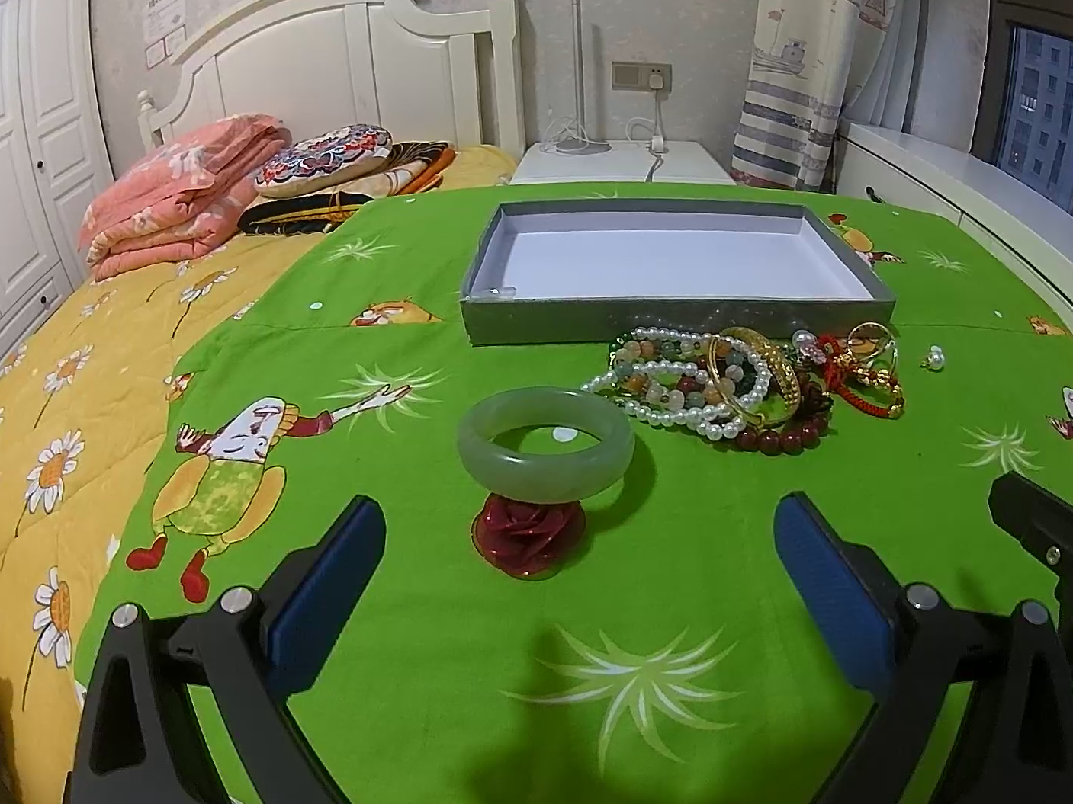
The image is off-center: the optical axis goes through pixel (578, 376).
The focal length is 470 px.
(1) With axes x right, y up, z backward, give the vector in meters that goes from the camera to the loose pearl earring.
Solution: (0.248, 0.008, -0.261)
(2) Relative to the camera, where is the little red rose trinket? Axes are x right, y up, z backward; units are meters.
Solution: (-0.020, -0.067, -0.178)
